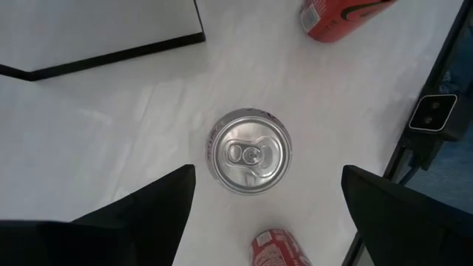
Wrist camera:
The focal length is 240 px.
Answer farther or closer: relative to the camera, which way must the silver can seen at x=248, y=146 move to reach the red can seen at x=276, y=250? Farther
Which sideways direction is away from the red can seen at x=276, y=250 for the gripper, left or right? Left
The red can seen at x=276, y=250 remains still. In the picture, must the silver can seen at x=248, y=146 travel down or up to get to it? Down
